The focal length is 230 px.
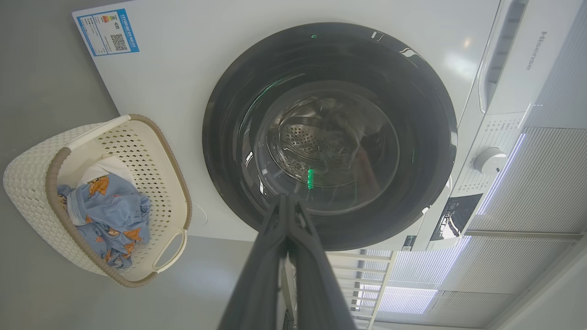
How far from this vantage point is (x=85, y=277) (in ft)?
1.363

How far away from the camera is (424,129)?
383 mm

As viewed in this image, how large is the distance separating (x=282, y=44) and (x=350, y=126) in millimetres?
210

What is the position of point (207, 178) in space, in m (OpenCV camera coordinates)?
(-0.197, 0.041, 0.533)

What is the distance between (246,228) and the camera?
62.4cm

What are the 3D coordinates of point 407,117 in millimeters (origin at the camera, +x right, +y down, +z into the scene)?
(200, -76, 389)

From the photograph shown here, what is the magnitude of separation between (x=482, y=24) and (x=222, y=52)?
1.279 ft

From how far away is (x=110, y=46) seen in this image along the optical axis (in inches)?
15.20

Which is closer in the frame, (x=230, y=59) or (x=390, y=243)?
(x=230, y=59)

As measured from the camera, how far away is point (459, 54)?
0.330 m

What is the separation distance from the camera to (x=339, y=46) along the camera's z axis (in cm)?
32.4

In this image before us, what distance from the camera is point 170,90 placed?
1.373 feet

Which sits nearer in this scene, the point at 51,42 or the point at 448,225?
the point at 51,42

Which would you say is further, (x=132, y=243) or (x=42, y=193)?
(x=132, y=243)

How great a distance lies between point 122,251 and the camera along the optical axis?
16.94 inches

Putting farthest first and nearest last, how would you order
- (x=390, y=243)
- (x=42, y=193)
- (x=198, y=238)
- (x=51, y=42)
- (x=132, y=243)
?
(x=198, y=238) > (x=390, y=243) > (x=132, y=243) > (x=51, y=42) > (x=42, y=193)

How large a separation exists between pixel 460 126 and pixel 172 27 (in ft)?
1.689

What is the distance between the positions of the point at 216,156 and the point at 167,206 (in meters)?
0.200

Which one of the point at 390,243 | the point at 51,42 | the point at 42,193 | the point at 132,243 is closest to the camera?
the point at 42,193

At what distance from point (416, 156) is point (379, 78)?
0.168 m

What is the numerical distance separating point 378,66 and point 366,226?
0.335m

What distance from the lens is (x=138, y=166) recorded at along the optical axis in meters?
0.486

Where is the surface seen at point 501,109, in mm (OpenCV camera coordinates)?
(358, -89, 373)
